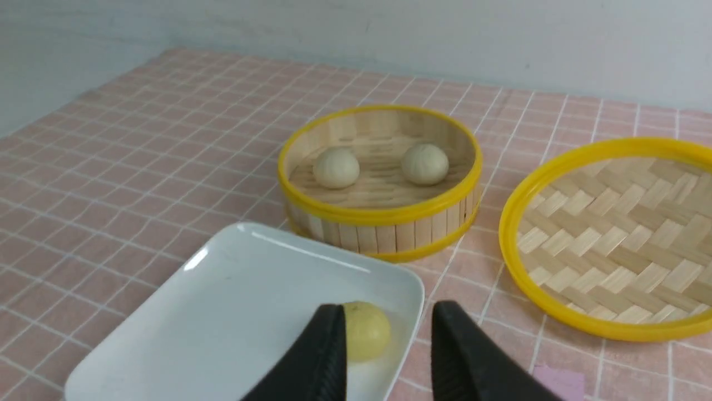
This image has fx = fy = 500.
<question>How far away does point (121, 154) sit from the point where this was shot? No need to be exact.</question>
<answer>around 28 inches</answer>
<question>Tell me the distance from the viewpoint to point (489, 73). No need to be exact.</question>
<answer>around 32 inches</answer>
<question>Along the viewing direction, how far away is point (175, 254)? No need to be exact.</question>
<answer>around 21 inches</answer>
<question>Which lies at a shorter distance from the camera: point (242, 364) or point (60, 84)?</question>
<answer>point (242, 364)</answer>
